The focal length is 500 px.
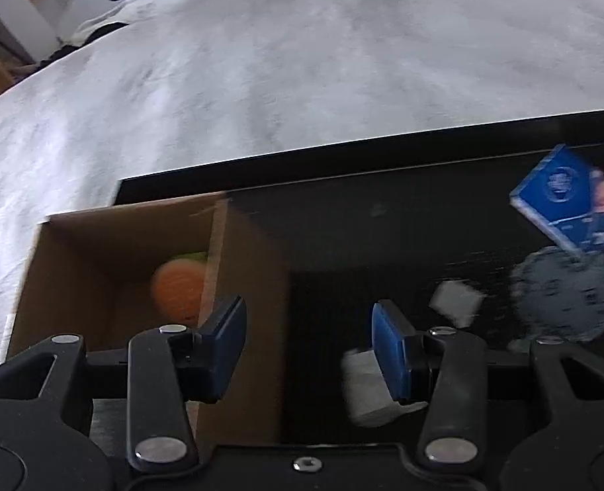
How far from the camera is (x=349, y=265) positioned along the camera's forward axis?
1.000ft

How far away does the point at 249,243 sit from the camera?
25.1cm

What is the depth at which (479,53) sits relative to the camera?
35.7 cm

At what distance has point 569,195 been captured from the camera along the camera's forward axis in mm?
248

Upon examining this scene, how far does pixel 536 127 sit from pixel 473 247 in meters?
0.084

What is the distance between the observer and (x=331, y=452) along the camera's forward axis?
0.066 metres

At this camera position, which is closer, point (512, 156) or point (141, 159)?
point (512, 156)

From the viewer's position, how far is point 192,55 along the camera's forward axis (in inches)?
19.90

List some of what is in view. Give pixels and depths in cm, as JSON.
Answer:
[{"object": "box", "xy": [77, 282], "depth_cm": 31.1}, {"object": "tray", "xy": [361, 163], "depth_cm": 32.4}, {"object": "blue packet", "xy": [576, 210], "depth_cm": 24.4}, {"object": "small grey plush", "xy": [566, 296], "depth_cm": 23.0}, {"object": "burger plush", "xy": [179, 289], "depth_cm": 28.4}]

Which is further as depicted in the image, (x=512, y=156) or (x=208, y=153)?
(x=208, y=153)

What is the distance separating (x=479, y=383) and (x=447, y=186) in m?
0.237

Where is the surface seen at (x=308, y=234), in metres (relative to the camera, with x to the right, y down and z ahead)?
(0.004, -0.007, 0.327)

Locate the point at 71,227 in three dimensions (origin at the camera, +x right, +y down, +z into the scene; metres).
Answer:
(-0.144, -0.008, 0.285)

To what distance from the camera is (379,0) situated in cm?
43.4

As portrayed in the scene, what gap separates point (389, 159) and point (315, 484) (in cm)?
27.7

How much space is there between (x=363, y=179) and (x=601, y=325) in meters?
0.181

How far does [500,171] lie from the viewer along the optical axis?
11.49 inches

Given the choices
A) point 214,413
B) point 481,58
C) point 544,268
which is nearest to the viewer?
point 214,413
